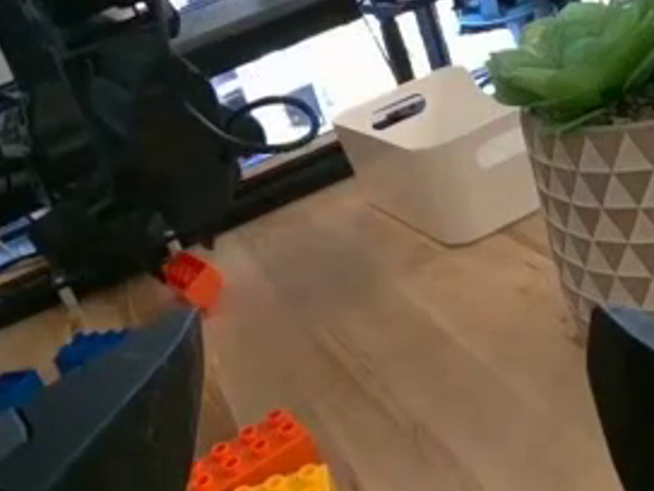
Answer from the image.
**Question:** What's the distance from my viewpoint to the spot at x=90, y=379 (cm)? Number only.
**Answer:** 8.2

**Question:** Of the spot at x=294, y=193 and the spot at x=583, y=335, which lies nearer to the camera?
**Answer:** spot at x=583, y=335

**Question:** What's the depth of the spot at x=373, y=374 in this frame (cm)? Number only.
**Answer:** 45.5

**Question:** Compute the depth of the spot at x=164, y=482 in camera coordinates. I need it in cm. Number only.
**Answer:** 8.9

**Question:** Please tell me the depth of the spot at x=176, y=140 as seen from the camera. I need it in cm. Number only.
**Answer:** 50.6

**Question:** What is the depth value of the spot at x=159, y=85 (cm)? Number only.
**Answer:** 47.7

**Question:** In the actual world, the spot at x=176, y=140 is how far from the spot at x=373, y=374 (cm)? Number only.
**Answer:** 19.6

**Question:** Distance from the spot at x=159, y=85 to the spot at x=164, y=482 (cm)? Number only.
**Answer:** 41.7

